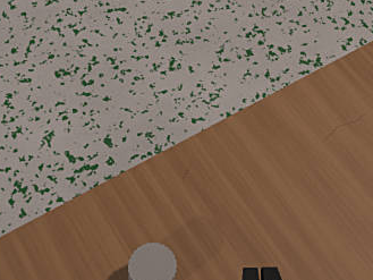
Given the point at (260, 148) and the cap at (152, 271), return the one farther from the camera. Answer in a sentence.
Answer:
Of the point at (260, 148) and the cap at (152, 271), the more remote from the camera is the point at (260, 148).
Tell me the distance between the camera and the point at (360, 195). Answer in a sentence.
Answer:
The point at (360, 195) lies at roughly 26.6 centimetres from the camera.
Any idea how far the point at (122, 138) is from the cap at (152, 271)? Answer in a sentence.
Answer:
The distance of the point at (122, 138) from the cap at (152, 271) is about 6.8 centimetres.
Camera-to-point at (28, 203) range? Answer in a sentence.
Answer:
The distance from the camera to the point at (28, 203) comes out to 25.6 centimetres.
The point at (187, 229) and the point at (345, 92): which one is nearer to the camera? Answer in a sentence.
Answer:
Of the point at (187, 229) and the point at (345, 92), the camera is closer to the point at (187, 229).
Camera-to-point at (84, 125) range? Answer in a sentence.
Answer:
From the lens, the point at (84, 125) is about 27.6 centimetres away.
